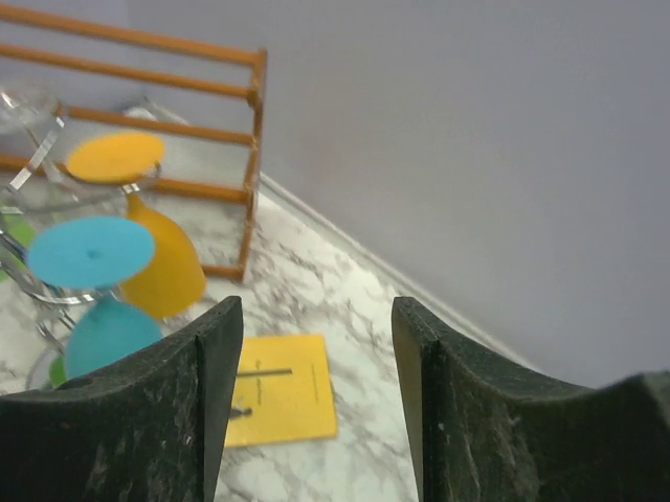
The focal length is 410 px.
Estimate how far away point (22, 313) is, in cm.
57.5
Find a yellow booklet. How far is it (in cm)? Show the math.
Position in the image: (283, 396)
Opposite edges: (270, 336), (281, 441)
Size in pixels = √((281 - 270)² + (441 - 336)²) = 106 px
Physical size ≈ 14.5 cm
Depth = focal length · physical size / size in pixels = 410 · 14.5 / 106 = 56.1 cm
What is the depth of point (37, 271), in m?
0.251
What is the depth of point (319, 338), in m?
0.625
